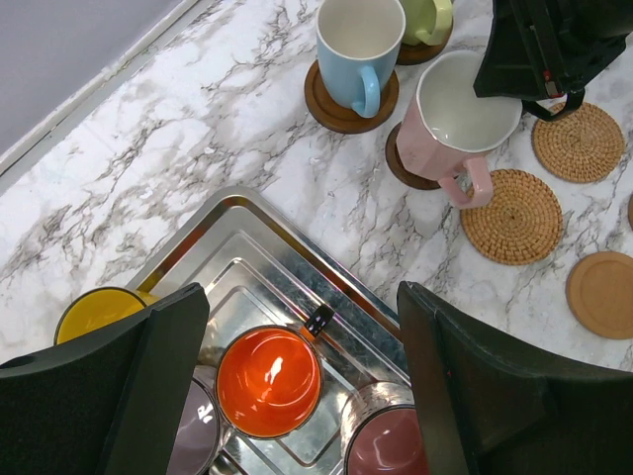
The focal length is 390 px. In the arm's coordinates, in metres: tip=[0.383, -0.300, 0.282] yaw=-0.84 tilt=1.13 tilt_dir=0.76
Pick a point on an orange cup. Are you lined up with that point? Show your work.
Orange cup: at (269, 380)
Going straight down, the gripper lands at: (319, 320)
Gap right in the picture ≈ -0.049 m
Gap up in the picture ≈ -0.052 m
Picture right, in the arm's axes = (cos(yaw), sin(yaw)) = (cos(-0.84), sin(-0.84)) = (0.667, -0.745)
Picture up, in the arm's axes = (-sin(yaw), cos(yaw)) = (0.745, 0.667)
Move = gap right × picture right + gap up × picture up = -0.049 × (0.667, -0.745) + (-0.052) × (0.745, 0.667) = (-0.071, 0.002) m
New position = tip + move = (0.383, -0.300) + (-0.071, 0.002) = (0.312, -0.298) m
Length of the move = √((-0.071)² + 0.002²) = 0.071 m
Lined up (within 0.02 m)? 0.071 ≥ 0.02, so no
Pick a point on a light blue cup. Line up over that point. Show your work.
Light blue cup: at (351, 45)
Going straight down, the gripper lands at: (319, 320)
Gap right in the picture ≈ 0.034 m
Gap up in the picture ≈ 0.293 m
Picture right, in the arm's axes = (cos(yaw), sin(yaw)) = (cos(-0.84), sin(-0.84)) = (0.667, -0.745)
Picture up, in the arm's axes = (-sin(yaw), cos(yaw)) = (0.745, 0.667)
Move = gap right × picture right + gap up × picture up = 0.034 × (0.667, -0.745) + 0.293 × (0.745, 0.667) = (0.241, 0.170) m
New position = tip + move = (0.383, -0.300) + (0.241, 0.170) = (0.624, -0.130) m
Length of the move = √(0.241² + 0.170²) = 0.295 m
Lined up to begin with (within 0.02 m)? 0.295 ≥ 0.02, so no
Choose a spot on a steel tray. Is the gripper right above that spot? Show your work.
Steel tray: at (298, 252)
Going straight down, the gripper lands at: (319, 320)
Gap right in the picture ≈ -0.026 m
Gap up in the picture ≈ 0.076 m
Picture right, in the arm's axes = (cos(yaw), sin(yaw)) = (cos(-0.84), sin(-0.84)) = (0.667, -0.745)
Picture up, in the arm's axes = (-sin(yaw), cos(yaw)) = (0.745, 0.667)
Move = gap right × picture right + gap up × picture up = -0.026 × (0.667, -0.745) + 0.076 × (0.745, 0.667) = (0.039, 0.070) m
New position = tip + move = (0.383, -0.300) + (0.039, 0.070) = (0.422, -0.230) m
Length of the move = √(0.039² + 0.070²) = 0.080 m
Lined up (within 0.02 m)? 0.080 ≥ 0.02, so no
